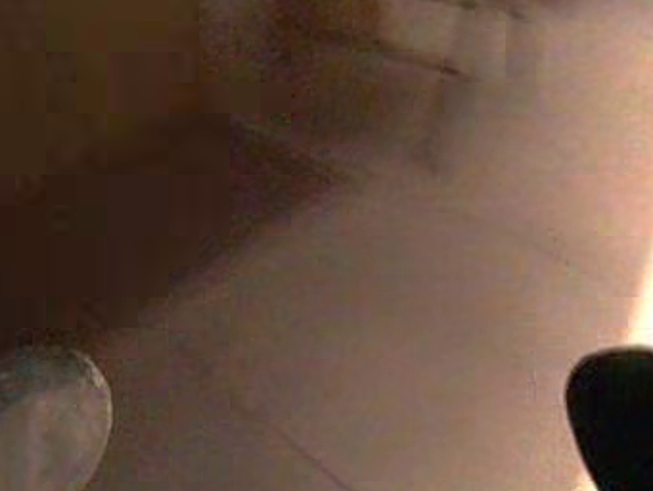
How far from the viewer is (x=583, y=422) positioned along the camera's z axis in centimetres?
9.9

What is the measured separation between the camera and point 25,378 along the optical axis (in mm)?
80

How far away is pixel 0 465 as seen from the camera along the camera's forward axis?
7.1 cm

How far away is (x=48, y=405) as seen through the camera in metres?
0.08
